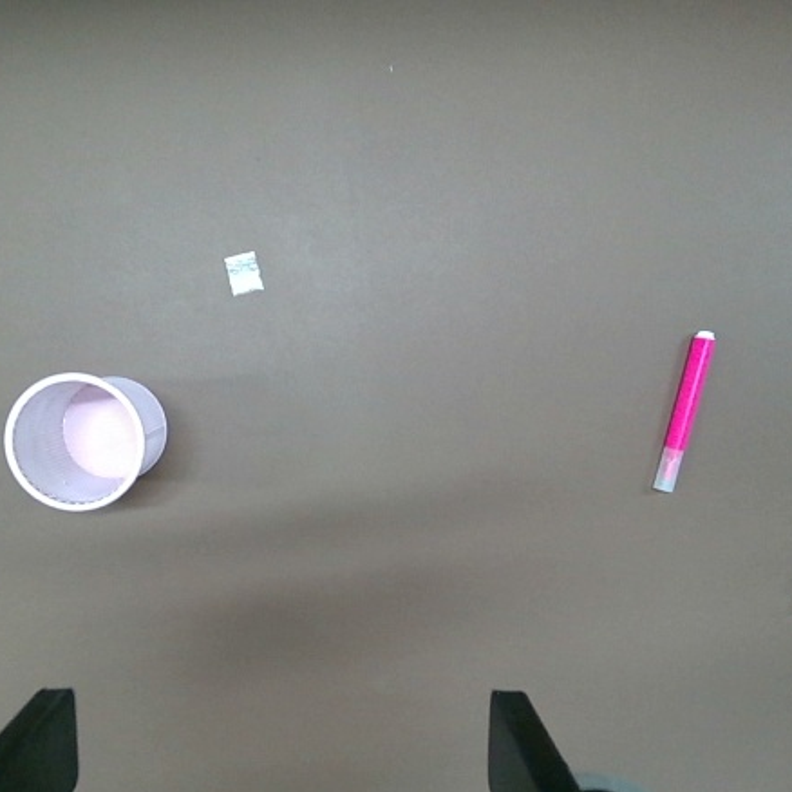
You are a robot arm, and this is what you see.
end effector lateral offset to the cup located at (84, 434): Left by 18 cm
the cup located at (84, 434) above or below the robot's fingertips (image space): Above
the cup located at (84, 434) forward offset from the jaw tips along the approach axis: 38 cm
